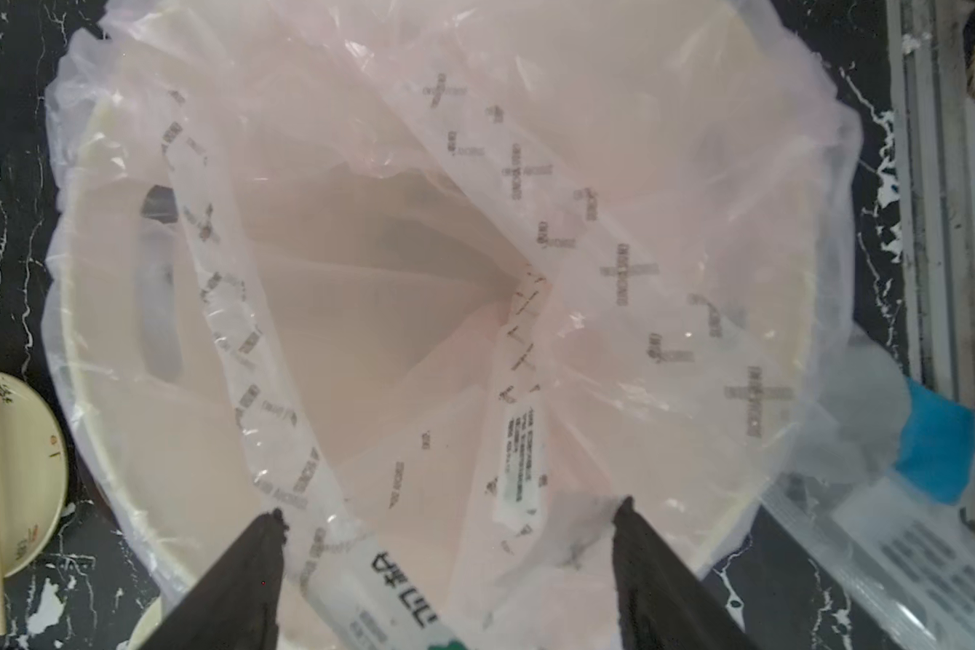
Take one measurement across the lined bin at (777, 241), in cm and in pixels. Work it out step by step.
Real size ≈ 19.9 cm
Opposite edges: (49, 254), (851, 254)
Apparent size = 851 - 49 = 802 px
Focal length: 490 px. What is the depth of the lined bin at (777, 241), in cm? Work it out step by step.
Distance from the camera = focal length × real size / apparent size = 490 × 19.9 / 802 = 12.2 cm
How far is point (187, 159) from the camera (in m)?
0.13
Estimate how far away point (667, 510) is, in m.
0.11
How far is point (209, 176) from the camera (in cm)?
13.3
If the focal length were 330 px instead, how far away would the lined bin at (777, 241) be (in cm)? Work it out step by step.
Distance from the camera = focal length × real size / apparent size = 330 × 19.9 / 802 = 8.2 cm
